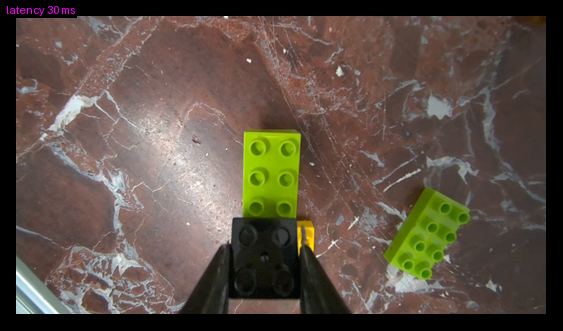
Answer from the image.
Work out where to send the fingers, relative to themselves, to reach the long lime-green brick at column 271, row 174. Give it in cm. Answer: right 0.3 centimeters, up 2.2 centimeters and forward 2.8 centimeters
